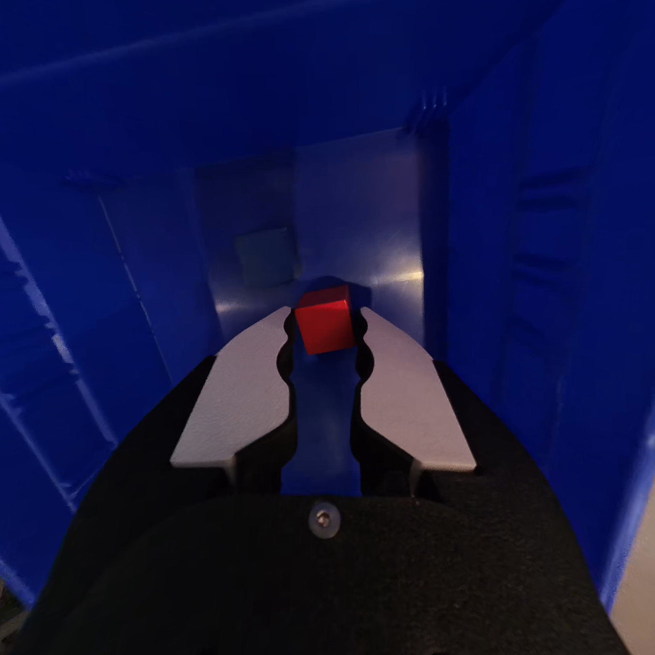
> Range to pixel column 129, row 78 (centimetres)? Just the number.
8
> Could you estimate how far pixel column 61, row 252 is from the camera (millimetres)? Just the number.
128
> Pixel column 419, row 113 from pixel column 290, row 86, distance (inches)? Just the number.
2
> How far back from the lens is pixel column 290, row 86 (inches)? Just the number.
3
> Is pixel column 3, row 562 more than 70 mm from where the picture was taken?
yep
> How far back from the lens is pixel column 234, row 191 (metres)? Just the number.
0.14
